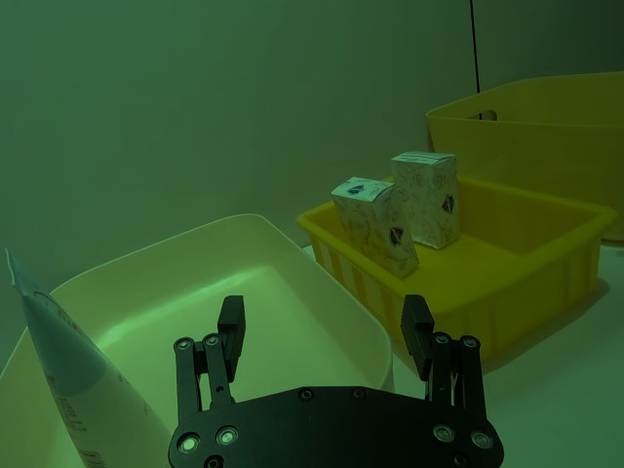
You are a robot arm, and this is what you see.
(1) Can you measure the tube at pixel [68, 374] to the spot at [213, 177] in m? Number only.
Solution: 0.307
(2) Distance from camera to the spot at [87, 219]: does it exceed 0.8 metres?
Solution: No.
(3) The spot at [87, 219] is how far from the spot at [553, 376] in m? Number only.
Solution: 0.457
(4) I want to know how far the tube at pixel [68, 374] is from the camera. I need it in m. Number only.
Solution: 0.185
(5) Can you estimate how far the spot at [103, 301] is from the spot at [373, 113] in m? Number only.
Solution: 0.410
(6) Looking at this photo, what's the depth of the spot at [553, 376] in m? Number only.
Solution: 0.258
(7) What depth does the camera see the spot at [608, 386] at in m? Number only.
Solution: 0.243
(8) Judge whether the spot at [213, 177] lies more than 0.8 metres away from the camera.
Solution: No.
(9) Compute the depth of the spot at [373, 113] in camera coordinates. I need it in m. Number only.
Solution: 0.515
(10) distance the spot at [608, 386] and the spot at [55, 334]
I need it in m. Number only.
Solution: 0.321
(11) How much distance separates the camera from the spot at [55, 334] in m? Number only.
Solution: 0.178
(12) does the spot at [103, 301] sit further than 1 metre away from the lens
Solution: No.
